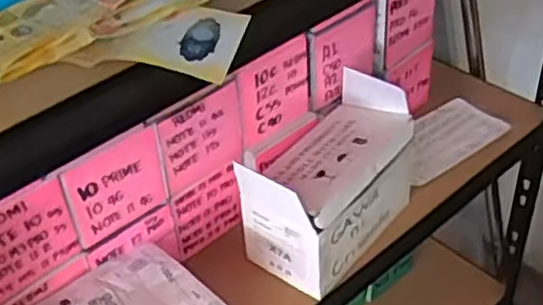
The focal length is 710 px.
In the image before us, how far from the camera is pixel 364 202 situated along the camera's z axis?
682 millimetres

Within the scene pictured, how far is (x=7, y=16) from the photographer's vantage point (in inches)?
17.31

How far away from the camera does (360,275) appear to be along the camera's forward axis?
74.6cm

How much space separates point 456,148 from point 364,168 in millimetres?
223

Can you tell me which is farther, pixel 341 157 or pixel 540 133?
pixel 540 133

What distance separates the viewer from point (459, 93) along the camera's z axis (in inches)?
36.72

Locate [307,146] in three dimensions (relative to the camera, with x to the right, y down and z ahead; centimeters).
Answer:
(3.6, -0.6, 71.5)

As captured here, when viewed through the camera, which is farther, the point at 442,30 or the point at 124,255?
the point at 442,30

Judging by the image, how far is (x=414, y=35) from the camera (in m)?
0.821

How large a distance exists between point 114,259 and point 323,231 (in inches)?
7.65

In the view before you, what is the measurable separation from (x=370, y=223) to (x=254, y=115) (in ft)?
0.519

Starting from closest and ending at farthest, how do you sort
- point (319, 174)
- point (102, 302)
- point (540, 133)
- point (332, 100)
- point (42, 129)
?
1. point (42, 129)
2. point (102, 302)
3. point (319, 174)
4. point (332, 100)
5. point (540, 133)

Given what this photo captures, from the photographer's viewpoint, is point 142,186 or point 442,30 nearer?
point 142,186

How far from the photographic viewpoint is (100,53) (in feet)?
1.306

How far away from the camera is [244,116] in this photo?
69.1 cm

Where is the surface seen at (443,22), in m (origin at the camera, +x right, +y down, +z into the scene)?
(0.220, -0.166, 0.906)

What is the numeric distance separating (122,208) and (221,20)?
274 millimetres

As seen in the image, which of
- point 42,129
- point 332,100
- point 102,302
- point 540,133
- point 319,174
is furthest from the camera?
point 540,133

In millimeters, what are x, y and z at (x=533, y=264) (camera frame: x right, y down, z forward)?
(614, 262, 1700)

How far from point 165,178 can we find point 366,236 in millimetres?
214

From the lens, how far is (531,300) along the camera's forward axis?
1701mm

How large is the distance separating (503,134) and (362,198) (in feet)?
0.907

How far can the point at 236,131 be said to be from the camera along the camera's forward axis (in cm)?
69.0
